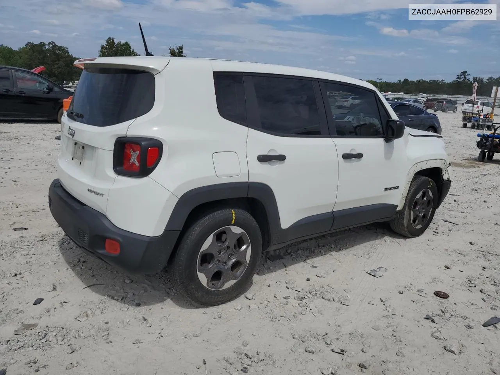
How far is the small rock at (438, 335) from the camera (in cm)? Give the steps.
Edges: (435, 330), (444, 340)
Real span ≈ 10.3 cm
Span in the image = √((444 − 435)² + (340 − 330)²) = 13 px
Focal length ≈ 410 px
Depth = focal length × real span ÷ span in the image = 410 × 10.3 ÷ 13 = 324.8 cm
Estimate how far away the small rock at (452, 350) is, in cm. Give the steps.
Edges: (444, 345), (460, 352)
Real span ≈ 12.5 cm
Span in the image = √((460 − 444)² + (352 − 345)²) = 17 px
Depth = focal length × real span ÷ span in the image = 410 × 12.5 ÷ 17 = 301.5 cm
